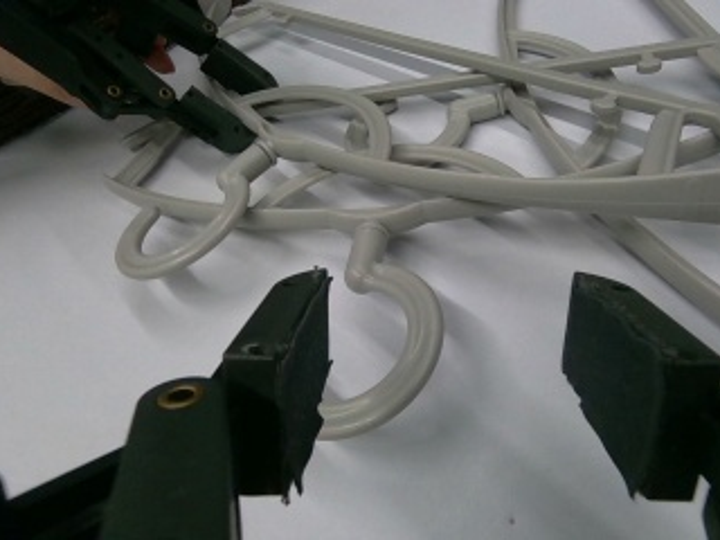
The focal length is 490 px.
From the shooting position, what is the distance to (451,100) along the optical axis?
0.261 meters

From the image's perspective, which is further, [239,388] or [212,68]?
[212,68]

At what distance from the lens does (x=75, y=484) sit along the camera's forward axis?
0.211 ft

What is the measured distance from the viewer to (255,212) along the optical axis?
0.761ft

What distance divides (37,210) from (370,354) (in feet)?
0.741

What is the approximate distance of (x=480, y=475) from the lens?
0.147 metres

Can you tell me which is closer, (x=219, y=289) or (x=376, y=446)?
(x=376, y=446)

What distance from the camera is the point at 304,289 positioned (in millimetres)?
92

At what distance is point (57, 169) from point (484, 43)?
0.886 ft

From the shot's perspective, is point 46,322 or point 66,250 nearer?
point 46,322

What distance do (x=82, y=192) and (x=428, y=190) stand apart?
211 millimetres

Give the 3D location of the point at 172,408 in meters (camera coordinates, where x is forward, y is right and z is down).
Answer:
(0.067, -0.025, 0.018)

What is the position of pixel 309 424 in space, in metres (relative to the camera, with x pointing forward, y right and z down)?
(0.085, -0.009, 0.027)

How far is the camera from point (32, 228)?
283 mm

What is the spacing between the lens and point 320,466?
16.2 cm

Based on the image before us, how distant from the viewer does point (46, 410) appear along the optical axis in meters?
0.207

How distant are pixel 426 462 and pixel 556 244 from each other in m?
0.098
